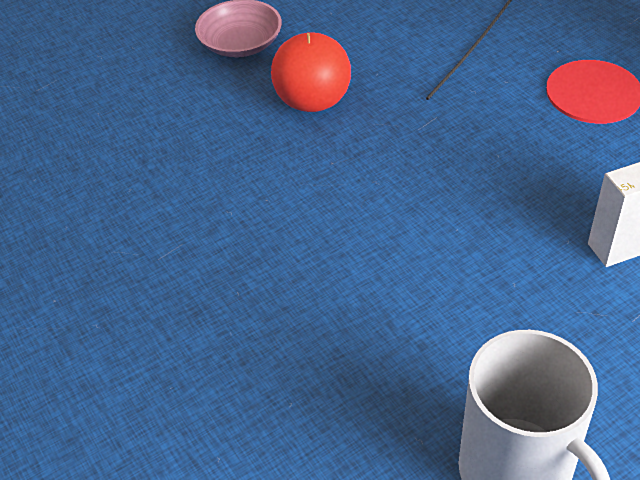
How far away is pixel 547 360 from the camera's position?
0.633 meters

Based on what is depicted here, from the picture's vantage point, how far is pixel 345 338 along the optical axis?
2.482ft

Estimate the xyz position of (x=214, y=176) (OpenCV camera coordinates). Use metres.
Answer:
(-0.098, -0.059, 0.885)

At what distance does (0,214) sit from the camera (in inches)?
34.10

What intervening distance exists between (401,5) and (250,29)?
168mm

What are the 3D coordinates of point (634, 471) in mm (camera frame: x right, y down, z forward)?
(220, 162, 669)

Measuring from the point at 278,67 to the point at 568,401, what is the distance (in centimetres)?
42.7

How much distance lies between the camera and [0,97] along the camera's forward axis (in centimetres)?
97.7

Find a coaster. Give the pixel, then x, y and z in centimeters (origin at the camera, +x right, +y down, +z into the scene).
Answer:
[594,91], at (26.8, -14.5, 93.1)

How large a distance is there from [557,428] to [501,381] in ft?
0.191

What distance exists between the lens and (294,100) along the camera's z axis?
903 millimetres

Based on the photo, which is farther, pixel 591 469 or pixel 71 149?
pixel 71 149

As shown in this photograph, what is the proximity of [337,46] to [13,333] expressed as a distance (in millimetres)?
393

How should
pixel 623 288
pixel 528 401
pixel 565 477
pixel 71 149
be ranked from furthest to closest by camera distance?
pixel 71 149
pixel 623 288
pixel 528 401
pixel 565 477

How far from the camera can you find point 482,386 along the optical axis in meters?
0.647

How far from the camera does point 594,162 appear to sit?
87.3 cm

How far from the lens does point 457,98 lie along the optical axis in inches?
37.03

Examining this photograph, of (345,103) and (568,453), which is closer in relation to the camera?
(568,453)
